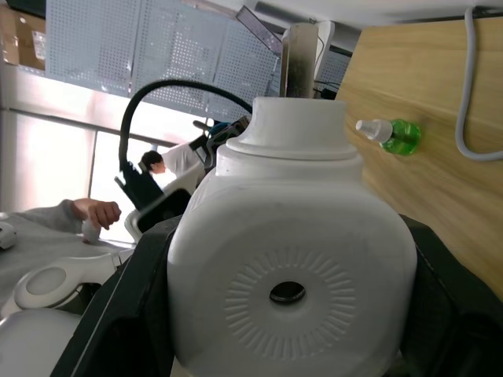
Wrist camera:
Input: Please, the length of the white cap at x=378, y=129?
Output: 4.4 cm.
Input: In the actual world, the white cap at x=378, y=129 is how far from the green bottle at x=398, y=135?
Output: 2.8 cm.
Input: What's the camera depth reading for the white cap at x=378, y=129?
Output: 39.0 cm.
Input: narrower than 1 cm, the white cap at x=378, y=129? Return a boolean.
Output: False
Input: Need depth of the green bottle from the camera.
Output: 39.1 cm.
